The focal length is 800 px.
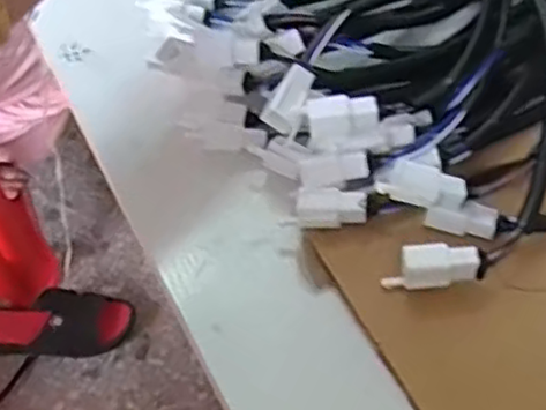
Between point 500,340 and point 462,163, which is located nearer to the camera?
point 500,340

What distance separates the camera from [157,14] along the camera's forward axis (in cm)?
44.0

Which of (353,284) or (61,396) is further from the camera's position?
(61,396)

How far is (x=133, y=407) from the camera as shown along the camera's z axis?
116.0 centimetres

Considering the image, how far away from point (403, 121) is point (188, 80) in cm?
10.9

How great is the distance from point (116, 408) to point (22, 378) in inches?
5.82

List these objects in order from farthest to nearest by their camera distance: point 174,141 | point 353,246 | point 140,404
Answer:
1. point 140,404
2. point 174,141
3. point 353,246

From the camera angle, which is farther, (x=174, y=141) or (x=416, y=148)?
(x=174, y=141)

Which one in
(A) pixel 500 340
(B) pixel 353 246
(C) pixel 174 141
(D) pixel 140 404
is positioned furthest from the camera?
(D) pixel 140 404

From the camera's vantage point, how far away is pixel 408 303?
0.332m

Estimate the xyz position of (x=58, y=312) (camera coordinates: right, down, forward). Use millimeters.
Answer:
(-314, 157, 1184)

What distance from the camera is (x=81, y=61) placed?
1.442ft

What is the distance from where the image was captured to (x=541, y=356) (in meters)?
0.314

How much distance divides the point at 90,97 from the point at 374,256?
7.10 inches

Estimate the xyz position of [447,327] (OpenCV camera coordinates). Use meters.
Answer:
(0.071, 0.050, 0.323)

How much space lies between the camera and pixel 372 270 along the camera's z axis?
34.2 cm

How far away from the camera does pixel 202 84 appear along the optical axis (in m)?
0.388

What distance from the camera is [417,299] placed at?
1.090 feet

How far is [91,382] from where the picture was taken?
1.180 meters

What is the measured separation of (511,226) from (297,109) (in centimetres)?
10.8

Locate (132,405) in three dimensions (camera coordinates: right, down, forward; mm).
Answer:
(-202, 289, 1161)

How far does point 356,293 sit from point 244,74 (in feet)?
0.405

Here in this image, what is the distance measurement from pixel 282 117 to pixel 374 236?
69mm
